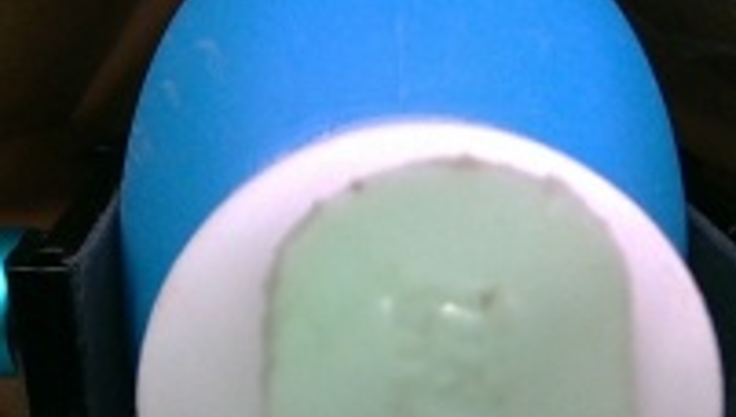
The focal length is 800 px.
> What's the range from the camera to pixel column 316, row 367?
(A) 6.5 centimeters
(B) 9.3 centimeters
(A) 6.5 centimeters
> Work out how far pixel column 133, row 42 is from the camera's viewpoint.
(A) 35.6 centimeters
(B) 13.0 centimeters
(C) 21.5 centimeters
(C) 21.5 centimeters
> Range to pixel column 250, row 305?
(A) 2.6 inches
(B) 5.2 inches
(A) 2.6 inches
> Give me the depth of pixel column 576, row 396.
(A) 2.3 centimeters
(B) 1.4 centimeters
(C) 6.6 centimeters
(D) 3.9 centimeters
(C) 6.6 centimeters
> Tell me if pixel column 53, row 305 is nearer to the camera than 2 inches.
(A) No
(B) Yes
(A) No
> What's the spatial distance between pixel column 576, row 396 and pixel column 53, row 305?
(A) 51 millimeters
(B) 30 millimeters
(A) 51 millimeters
